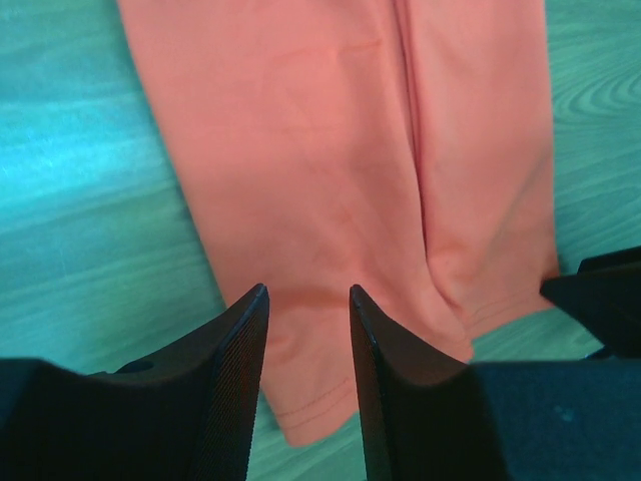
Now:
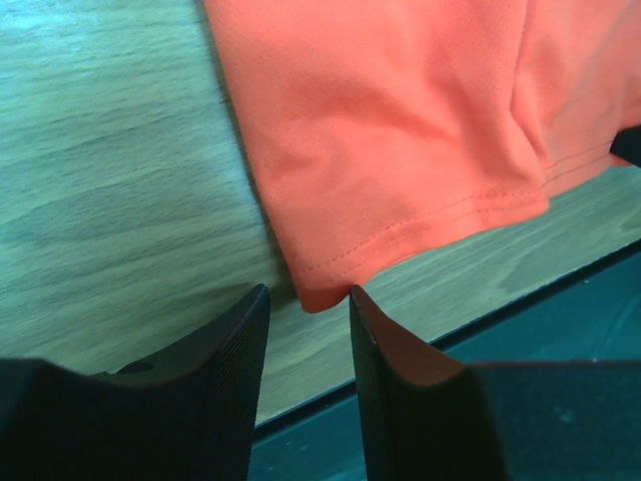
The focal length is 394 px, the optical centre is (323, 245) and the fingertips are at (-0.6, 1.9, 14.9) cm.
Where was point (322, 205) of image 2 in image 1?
[294, 367]
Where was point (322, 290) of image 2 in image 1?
[297, 428]
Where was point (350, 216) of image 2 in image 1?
[314, 374]
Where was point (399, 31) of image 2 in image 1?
[340, 250]
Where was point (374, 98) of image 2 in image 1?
[323, 292]
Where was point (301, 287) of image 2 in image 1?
[285, 426]
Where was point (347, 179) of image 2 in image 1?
[309, 348]
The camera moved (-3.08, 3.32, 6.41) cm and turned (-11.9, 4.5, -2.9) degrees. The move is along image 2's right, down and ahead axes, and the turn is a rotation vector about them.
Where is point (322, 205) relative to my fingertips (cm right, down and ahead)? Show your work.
Match in image 1: (294, 367)
Lens distortion: small
Without the rotation = (294, 367) rotated by (11.9, -4.5, 2.9) degrees = (260, 280)
Disparity in y = 280 - 205 = 75 px
Pixels from centre = 280 - 245 = 35 px
Depth = (focal length * move down - pixels from centre * move ahead) / disparity = (394 * 3.32 - 35 * 6.41) / 75 = (1308.08 - 224.35) / 75 = 1083.73 / 75 = 14.4 cm
Right of the camera = (x - centre x) * depth / focal length = (322 - 323) * 14.4 / 394 = 0.0 cm
Down from the camera = (y - centre y) * depth / focal length = (205 - 245) * 14.4 / 394 = -1.5 cm
Offset = (right, down, depth) - fingertips = (0.0, -1.5, 14.4) - (-0.6, 1.9, 14.9) = (0.6, -3.4, -0.5) cm
Would the fingertips close on that exact spot? no
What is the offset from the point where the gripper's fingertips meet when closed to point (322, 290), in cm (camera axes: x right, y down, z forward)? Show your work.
Match in image 1: (297, 428)
Lens distortion: small
Without the rotation = (297, 428) rotated by (11.9, -4.5, 2.9) degrees = (262, 335)
Disparity in x = 262 - 322 = -60 px
Pixels from centre = 262 - 323 = -61 px
Depth = (focal length * move right - pixels from centre * move ahead) / disparity = (394 * (-3.08) - (-61) * 6.41) / (-60) = (-1213.52 - (-391.01)) / (-60) = -822.51 / (-60) = 13.7 cm
Right of the camera = (x - centre x) * depth / focal length = (322 - 323) * 13.7 / 394 = 0.0 cm
Down from the camera = (y - centre y) * depth / focal length = (290 - 245) * 13.7 / 394 = 1.6 cm
Offset = (right, down, depth) - fingertips = (0.0, 1.6, 13.7) - (-0.6, 1.9, 14.9) = (0.6, -0.3, -1.2) cm
Would the fingertips close on that exact spot? maybe
